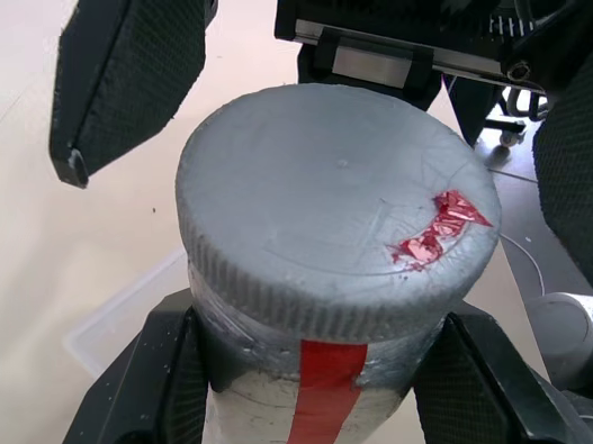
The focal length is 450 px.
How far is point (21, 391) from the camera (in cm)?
20.3
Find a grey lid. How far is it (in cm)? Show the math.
Position in the image: (303, 179)
Opposite edges: (177, 201), (498, 226)
Size in the image = sqrt((498 - 177)^2 + (226 - 201)^2) = 322 px
Actual size ≈ 4.6 cm
Depth = focal length * actual size / size in the image = 450 * 4.6 / 322 = 6.4 cm
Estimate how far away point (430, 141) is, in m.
0.071
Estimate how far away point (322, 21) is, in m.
0.114
